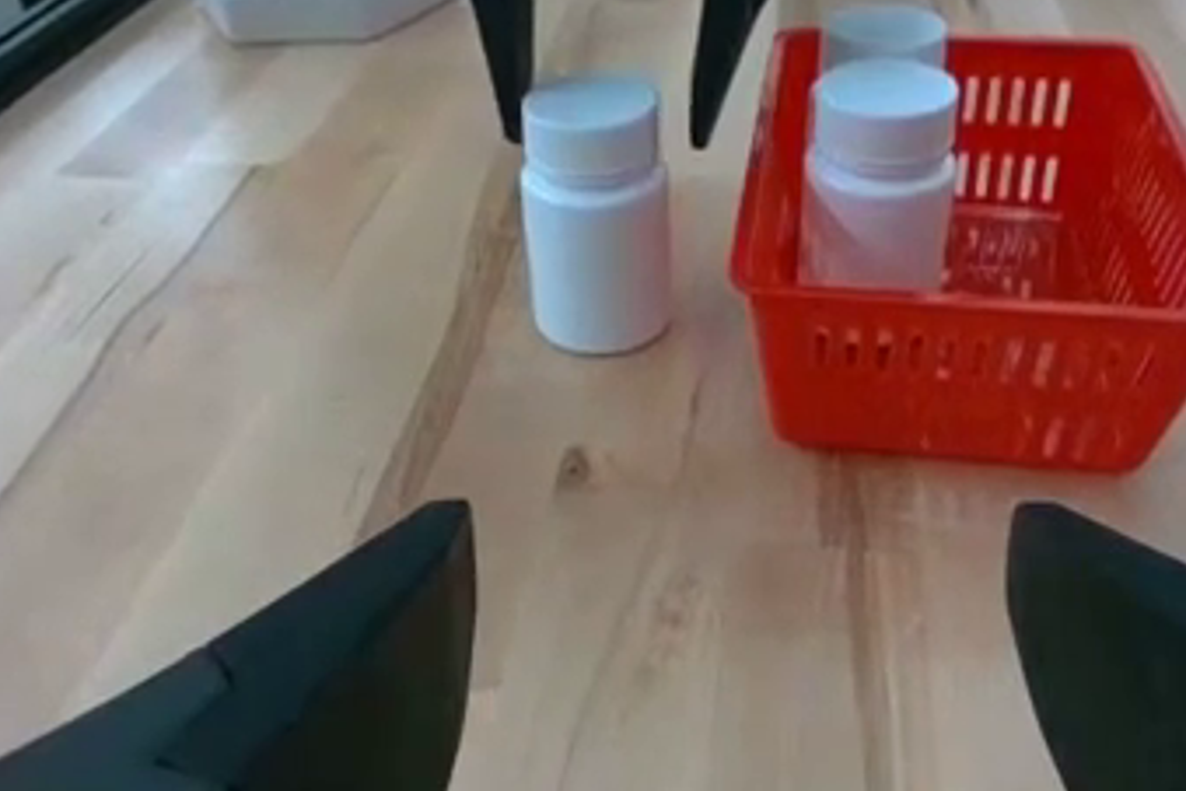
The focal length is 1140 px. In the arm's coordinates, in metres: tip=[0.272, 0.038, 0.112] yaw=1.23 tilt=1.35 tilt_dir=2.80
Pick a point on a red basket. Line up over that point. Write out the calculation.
Red basket: at (1002, 243)
Going straight down, the gripper lands: below the image
Offset right in the image: about 0.100 m
Offset up in the image: about 0.235 m
Image right, in the arm's axes = (cos(yaw), sin(yaw)) = (cos(1.23), sin(1.23)) = (0.334, 0.942)
Image up, in the arm's axes = (-sin(yaw), cos(yaw)) = (-0.942, 0.334)
Move = offset right * image right + offset up * image up = 0.100 * (0.334, 0.942) + 0.235 * (-0.942, 0.334) = (-0.188, 0.173) m
Goal = tip + move = (0.272, 0.038) + (-0.188, 0.173) = (0.084, 0.211) m
Length of the move = sqrt((-0.188)^2 + 0.173^2) = 0.255 m
Already lined up (within 0.02 m)? 0.255 >= 0.02, so no
